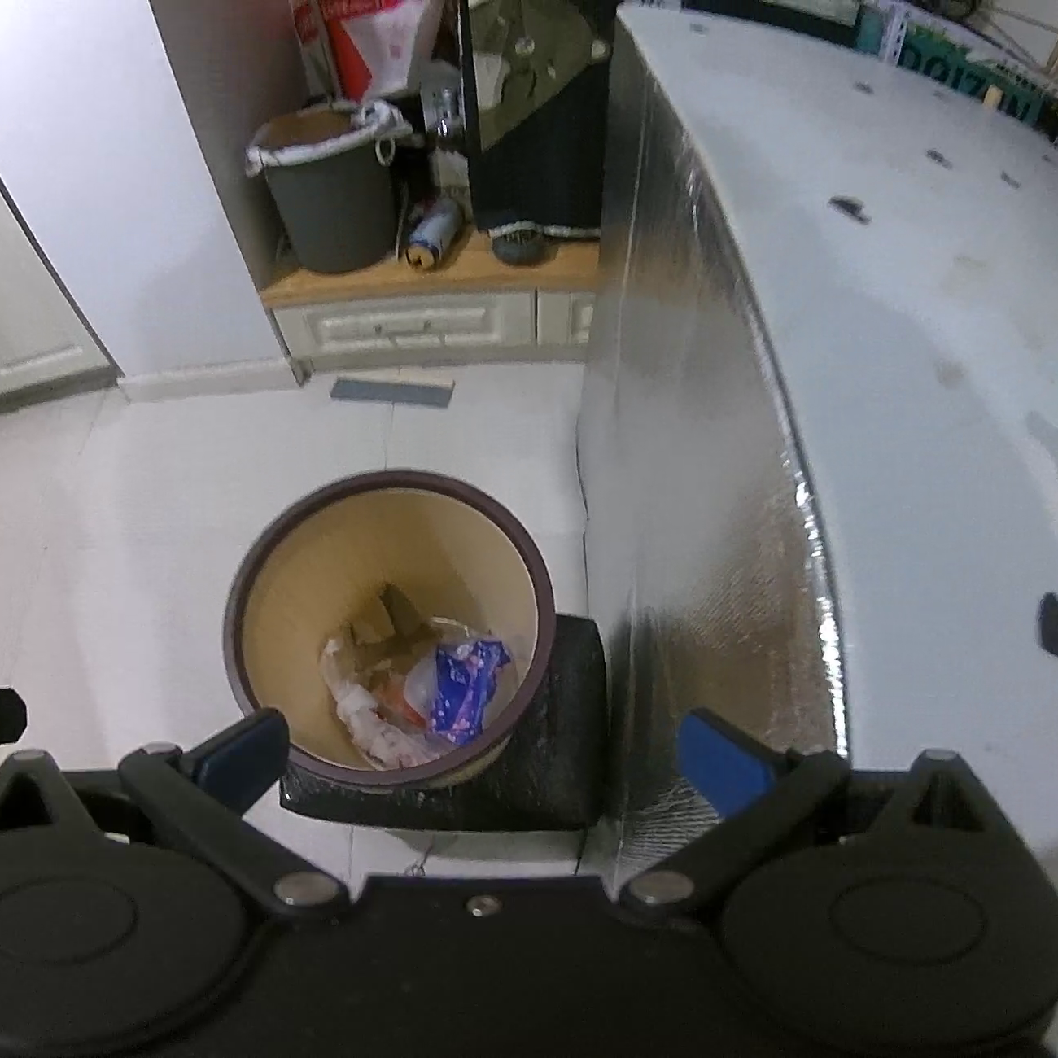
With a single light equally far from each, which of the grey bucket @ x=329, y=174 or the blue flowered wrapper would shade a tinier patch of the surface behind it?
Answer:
the blue flowered wrapper
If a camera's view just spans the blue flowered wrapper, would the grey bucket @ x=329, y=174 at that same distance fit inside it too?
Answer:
no
